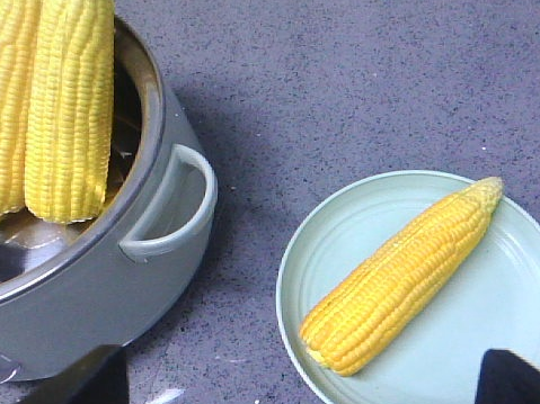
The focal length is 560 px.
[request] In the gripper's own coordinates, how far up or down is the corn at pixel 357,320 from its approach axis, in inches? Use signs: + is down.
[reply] 3.8
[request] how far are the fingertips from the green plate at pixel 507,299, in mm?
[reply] 303
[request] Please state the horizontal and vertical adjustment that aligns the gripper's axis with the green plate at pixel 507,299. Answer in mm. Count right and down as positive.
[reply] [142, 101]
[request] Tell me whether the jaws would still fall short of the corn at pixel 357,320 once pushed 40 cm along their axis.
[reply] No
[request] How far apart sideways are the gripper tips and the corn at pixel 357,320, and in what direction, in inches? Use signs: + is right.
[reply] 1.4
